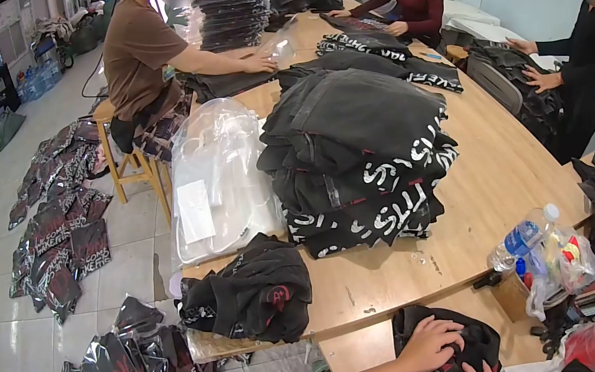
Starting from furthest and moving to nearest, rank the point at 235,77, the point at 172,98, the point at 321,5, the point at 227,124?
1. the point at 321,5
2. the point at 235,77
3. the point at 172,98
4. the point at 227,124

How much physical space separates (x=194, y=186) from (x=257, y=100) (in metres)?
0.43

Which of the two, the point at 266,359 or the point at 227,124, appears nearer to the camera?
the point at 227,124

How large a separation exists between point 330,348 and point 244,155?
17.89 inches

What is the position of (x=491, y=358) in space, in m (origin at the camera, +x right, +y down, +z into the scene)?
(0.337, 0.315, 0.384)

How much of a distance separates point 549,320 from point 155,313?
5.099 ft

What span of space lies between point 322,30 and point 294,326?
154.5cm

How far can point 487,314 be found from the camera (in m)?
0.49

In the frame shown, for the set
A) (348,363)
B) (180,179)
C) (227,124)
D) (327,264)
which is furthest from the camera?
(227,124)

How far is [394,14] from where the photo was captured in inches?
112.98

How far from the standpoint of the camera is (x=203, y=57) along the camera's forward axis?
2.990 feet

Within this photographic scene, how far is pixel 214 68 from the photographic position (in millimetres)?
937

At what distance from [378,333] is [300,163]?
35.1 cm

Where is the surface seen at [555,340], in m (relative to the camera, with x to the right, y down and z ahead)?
(0.558, 0.346, 0.403)

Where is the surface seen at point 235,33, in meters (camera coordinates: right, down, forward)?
(-0.342, -0.770, 1.353)

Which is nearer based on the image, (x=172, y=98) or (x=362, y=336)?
(x=362, y=336)

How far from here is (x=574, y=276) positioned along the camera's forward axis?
1.242 ft

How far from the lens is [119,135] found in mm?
934

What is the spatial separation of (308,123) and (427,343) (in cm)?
43.6

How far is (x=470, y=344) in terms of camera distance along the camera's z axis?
16.15 inches

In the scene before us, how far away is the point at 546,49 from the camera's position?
0.96 meters

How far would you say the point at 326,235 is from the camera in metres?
0.56

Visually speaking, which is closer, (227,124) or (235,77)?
(227,124)
